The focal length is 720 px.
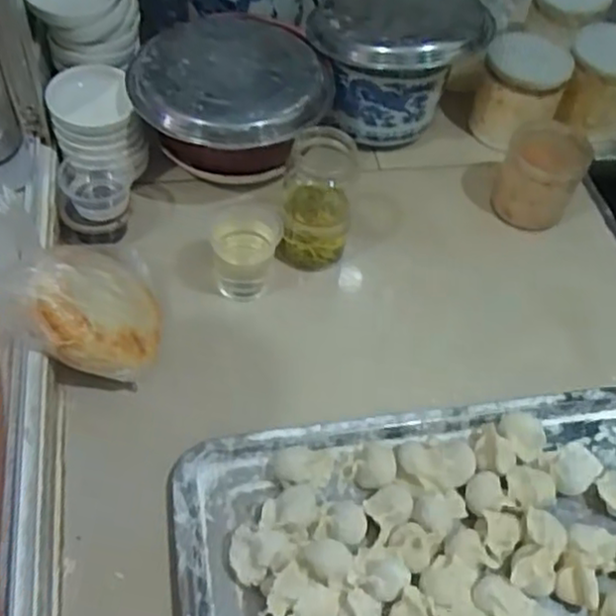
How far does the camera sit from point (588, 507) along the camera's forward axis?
59.9 cm

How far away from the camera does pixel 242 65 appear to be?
71.0cm

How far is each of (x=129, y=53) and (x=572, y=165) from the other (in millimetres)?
467

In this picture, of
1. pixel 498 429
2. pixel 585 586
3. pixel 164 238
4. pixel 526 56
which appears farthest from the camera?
pixel 526 56

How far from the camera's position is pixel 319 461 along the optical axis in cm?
58.7

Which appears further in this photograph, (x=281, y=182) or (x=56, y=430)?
(x=281, y=182)

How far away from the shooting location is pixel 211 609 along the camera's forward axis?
1.707 feet

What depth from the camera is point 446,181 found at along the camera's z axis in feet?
2.724

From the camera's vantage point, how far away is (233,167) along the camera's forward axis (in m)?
0.727

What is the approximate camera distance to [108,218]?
2.262ft

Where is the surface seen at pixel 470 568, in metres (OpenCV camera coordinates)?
(0.122, 0.195, 0.537)

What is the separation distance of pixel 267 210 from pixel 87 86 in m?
0.229

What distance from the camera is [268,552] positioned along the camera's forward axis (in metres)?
0.528

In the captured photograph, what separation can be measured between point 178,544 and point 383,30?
21.06 inches

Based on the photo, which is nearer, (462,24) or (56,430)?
(56,430)

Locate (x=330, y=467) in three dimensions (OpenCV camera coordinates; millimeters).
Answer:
(18, 131, 589)

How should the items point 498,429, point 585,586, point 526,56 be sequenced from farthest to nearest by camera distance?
1. point 526,56
2. point 498,429
3. point 585,586

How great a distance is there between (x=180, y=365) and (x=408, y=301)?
238 mm

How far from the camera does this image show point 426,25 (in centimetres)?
74.7

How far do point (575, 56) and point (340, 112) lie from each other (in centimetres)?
28.5

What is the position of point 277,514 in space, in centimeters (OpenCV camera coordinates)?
(-2.3, 15.7, 54.6)

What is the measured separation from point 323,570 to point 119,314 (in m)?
0.261

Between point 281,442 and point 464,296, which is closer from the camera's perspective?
point 281,442
